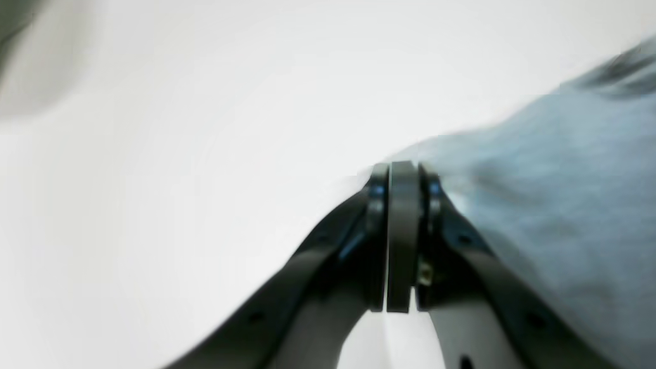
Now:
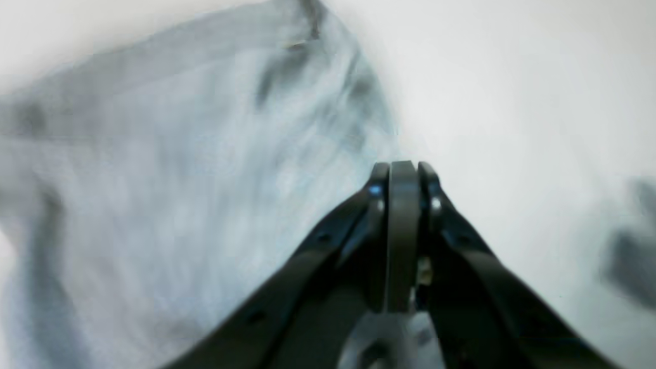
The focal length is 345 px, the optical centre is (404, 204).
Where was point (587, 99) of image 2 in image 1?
out of view
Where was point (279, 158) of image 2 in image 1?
[534, 113]
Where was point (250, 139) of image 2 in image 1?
[513, 101]
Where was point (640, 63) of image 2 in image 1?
out of view
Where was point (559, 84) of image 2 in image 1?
out of view
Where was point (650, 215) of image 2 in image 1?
out of view
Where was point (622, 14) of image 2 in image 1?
out of view
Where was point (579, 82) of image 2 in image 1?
out of view
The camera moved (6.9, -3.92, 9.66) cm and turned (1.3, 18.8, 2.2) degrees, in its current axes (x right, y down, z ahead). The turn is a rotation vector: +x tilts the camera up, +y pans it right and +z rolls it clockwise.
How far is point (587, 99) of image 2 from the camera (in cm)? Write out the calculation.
Match in image 1: out of view, so can't triangulate
Depth ≈ 24.7 cm
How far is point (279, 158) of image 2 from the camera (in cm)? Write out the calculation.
Match in image 1: (534, 113)
Lens distortion: small
Corrected for the turn = (534, 113) rotated by (-1.3, -18.8, -2.2) degrees = (412, 124)
Disparity in x = 412 - 279 = 133 px
Pixels from centre = 412 - 404 = 8 px
Depth = (focal length * move right - pixels from centre * move ahead) / disparity = (345 * 6.9 - 8 * 9.66) / 133 = (2380.5 - 77.28) / 133 = 2303.22 / 133 = 17.3 cm
